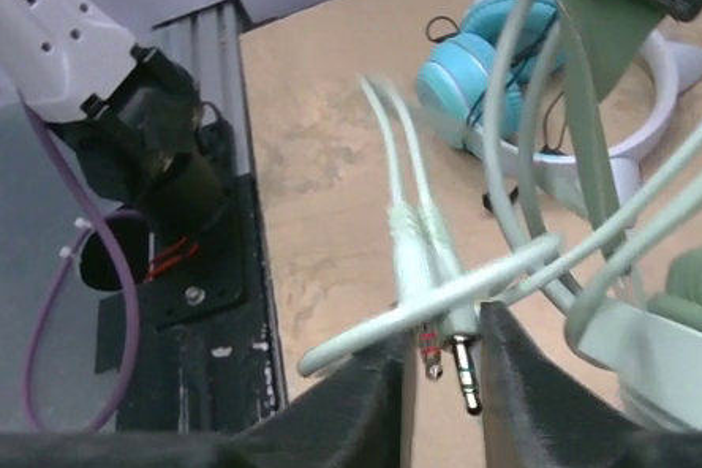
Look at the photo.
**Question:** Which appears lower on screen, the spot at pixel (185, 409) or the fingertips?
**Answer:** The spot at pixel (185, 409).

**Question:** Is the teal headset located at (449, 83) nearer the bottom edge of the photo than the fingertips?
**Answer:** No.

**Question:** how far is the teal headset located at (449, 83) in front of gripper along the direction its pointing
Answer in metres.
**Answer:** Roughly 0.303 m.

